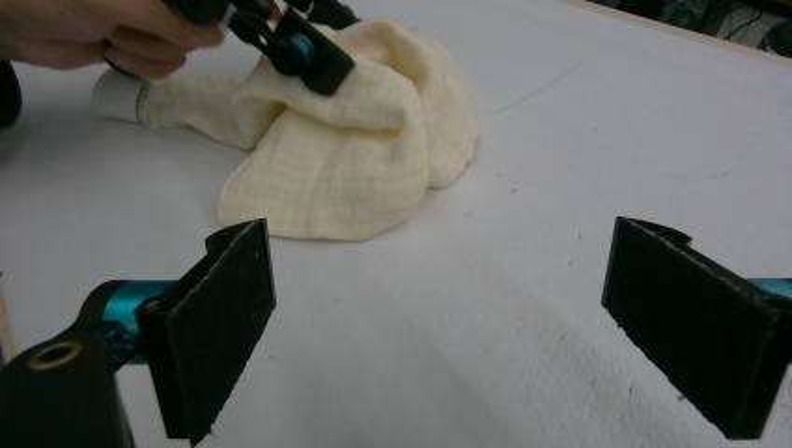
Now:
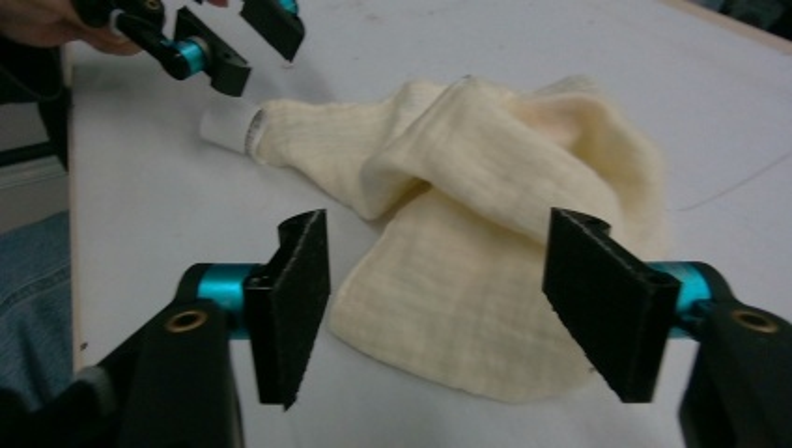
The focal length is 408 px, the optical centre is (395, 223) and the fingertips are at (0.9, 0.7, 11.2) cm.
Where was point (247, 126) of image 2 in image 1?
[135, 96]
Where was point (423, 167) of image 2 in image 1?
[276, 91]
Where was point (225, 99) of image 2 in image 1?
[112, 79]
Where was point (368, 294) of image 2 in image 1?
[245, 186]
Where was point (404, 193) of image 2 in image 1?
[269, 119]
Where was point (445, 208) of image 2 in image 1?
[299, 119]
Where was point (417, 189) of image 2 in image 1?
[277, 113]
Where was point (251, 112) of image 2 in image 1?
[136, 85]
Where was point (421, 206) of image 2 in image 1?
[281, 121]
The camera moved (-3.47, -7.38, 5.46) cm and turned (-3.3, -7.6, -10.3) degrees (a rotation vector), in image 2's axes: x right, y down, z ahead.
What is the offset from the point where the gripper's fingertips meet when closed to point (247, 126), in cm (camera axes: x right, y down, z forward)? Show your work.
Match in image 1: (135, 96)
Lens distortion: small
Without the rotation = (135, 96) rotated by (3.3, 7.6, 10.3) degrees = (227, 41)
Parallax in y = 41 − 126 = -85 px
Pixels from centre = 41 − 223 = -182 px
Depth = (focal length × move down − pixels from centre × move ahead) / parallax = (408 × (-7.38) − (-182) × 5.46) / (-85) = (-3011.04 − (-993.72)) / (-85) = -2017.32 / (-85) = 23.7 cm
Right of the camera = (x − centre x) × depth / focal length = (247 − 395) × 23.7 / 408 = -8.6 cm
Down from the camera = (y − centre y) × depth / focal length = (126 − 223) × 23.7 / 408 = -5.6 cm
From the fingertips = (right, down, depth) − fingertips = (-8.6, -5.6, 23.7) − (0.9, 0.7, 11.2) = (-9.5, -6.3, 12.5) cm
Would closing now pinch that exact spot? no
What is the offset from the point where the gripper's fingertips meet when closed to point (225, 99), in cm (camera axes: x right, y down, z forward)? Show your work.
Match in image 1: (112, 79)
Lens distortion: small
Without the rotation = (112, 79) rotated by (3.3, 7.6, 10.3) degrees = (210, 22)
Parallax in y = 22 − 99 = -77 px
Pixels from centre = 22 − 223 = -201 px
Depth = (focal length × move down − pixels from centre × move ahead) / parallax = (408 × (-7.38) − (-201) × 5.46) / (-77) = (-3011.04 − (-1097.46)) / (-77) = -1913.58 / (-77) = 24.9 cm
Right of the camera = (x − centre x) × depth / focal length = (225 − 395) × 24.9 / 408 = -10.4 cm
Down from the camera = (y − centre y) × depth / focal length = (99 − 223) × 24.9 / 408 = -7.6 cm
From the fingertips = (right, down, depth) − fingertips = (-10.4, -7.6, 24.9) − (0.9, 0.7, 11.2) = (-11.3, -8.3, 13.7) cm
Would closing now pinch that exact spot? no
